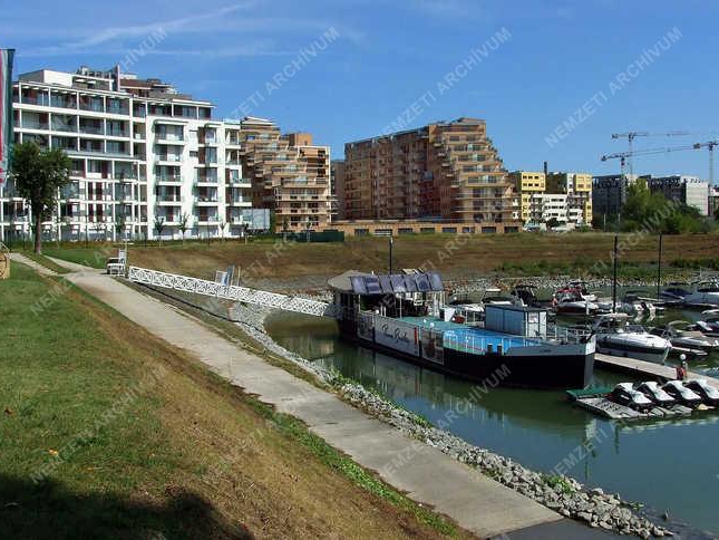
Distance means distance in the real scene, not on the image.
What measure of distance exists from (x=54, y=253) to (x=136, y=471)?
63418 millimetres

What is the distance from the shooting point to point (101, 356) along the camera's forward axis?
63.1ft

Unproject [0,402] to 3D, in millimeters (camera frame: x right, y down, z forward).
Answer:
(-5976, 2209, 13635)

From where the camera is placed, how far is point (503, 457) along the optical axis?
2253 centimetres

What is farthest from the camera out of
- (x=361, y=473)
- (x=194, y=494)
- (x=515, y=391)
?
(x=515, y=391)

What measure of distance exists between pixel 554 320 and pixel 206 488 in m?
49.2

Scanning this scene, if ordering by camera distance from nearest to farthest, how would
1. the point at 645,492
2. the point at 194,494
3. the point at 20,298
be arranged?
the point at 194,494 < the point at 645,492 < the point at 20,298

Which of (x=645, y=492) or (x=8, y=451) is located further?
(x=645, y=492)

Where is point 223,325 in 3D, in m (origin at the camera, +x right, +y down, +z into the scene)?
(-7.74, 3.16, 45.82)

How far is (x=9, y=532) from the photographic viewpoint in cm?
908

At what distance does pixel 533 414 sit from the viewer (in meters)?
30.0

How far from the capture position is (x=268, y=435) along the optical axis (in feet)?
56.6

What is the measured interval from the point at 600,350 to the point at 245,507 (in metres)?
32.5

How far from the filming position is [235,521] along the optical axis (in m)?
10.8

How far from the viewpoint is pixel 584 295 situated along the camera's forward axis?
6643 centimetres

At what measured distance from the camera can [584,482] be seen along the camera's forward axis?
69.9ft

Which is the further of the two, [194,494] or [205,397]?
[205,397]

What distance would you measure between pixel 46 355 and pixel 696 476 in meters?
17.3

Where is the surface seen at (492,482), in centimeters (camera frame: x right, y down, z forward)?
(297, 475, 1747)

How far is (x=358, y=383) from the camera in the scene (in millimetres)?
35778

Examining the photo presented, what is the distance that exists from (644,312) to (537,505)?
4668 cm

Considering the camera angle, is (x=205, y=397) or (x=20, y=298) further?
(x=20, y=298)

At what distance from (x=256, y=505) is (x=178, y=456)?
5.09ft
